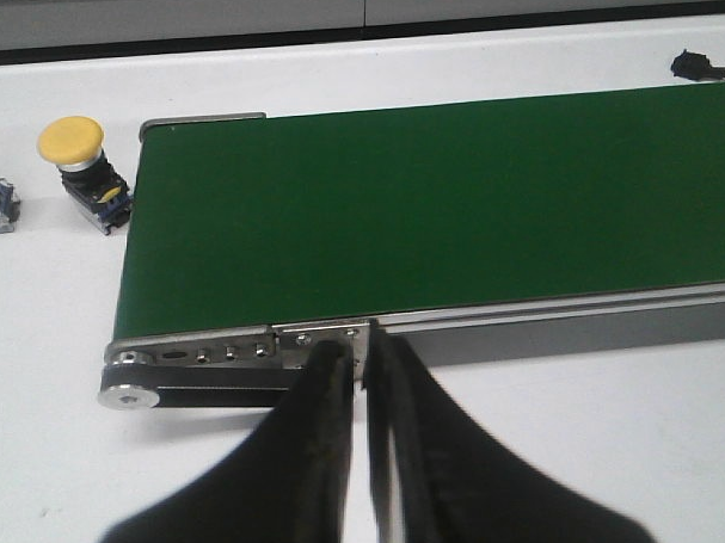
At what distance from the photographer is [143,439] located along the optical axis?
333 mm

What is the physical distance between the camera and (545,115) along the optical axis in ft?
1.240

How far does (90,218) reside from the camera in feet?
1.327

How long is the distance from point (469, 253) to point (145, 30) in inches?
14.49

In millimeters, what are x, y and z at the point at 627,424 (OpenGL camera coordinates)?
(149, -86, -337)

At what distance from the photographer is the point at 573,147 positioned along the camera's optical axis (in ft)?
1.187

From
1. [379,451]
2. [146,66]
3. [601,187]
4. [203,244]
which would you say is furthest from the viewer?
[146,66]

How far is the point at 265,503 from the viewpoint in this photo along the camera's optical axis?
6.3cm

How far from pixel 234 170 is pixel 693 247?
10.34 inches

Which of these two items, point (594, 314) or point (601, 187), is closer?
point (594, 314)

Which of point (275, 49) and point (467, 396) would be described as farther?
point (275, 49)

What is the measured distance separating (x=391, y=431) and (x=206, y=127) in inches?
12.54

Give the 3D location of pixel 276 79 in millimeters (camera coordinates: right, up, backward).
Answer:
(-74, 166, -498)

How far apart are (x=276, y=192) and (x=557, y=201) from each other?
0.163 m

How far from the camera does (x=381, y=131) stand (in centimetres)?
37.0

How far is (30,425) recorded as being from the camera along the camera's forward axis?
0.336 meters

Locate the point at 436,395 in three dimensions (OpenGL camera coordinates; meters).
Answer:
(0.011, -0.019, -0.091)

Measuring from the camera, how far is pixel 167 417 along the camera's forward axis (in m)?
0.340

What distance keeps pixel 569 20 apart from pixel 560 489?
575 mm

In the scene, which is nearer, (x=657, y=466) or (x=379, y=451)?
(x=379, y=451)

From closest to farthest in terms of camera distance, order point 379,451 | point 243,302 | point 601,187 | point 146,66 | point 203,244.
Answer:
point 379,451 < point 243,302 < point 203,244 < point 601,187 < point 146,66

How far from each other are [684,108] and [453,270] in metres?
0.204

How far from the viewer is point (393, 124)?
37.3 cm
